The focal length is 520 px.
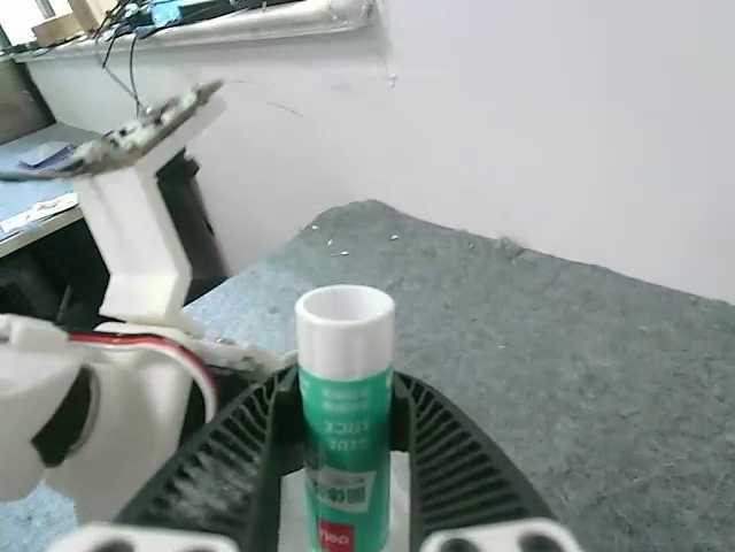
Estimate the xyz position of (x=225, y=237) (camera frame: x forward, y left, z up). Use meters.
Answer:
(1.407, 0.415, 0.107)

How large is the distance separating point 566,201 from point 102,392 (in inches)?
20.67

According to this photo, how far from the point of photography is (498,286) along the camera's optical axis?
57.7cm

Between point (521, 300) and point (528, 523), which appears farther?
point (521, 300)

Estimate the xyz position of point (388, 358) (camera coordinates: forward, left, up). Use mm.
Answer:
(119, -2, -19)

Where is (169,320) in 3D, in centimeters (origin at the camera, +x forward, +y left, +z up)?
(14.2, 5.7, -1.2)

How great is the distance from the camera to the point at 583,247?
1.894 ft

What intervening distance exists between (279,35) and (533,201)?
1.372ft

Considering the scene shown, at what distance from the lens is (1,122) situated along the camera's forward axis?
1946 mm

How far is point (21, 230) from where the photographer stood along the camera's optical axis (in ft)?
4.941

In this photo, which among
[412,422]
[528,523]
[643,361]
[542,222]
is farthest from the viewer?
[542,222]

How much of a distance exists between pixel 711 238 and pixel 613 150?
0.118m

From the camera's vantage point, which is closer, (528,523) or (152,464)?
(528,523)

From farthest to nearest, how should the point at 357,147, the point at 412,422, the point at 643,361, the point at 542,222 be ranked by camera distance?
the point at 357,147 > the point at 542,222 > the point at 643,361 > the point at 412,422

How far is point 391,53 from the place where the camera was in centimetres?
62.0

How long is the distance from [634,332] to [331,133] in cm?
52.5

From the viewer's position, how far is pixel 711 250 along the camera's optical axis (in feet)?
1.568

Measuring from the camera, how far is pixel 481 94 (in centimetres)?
56.5

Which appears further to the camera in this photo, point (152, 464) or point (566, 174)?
point (566, 174)

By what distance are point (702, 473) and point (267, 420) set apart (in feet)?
1.198

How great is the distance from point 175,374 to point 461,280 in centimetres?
49.5

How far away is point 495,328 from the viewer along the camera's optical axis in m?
0.523

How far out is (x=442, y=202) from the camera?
70.5 cm
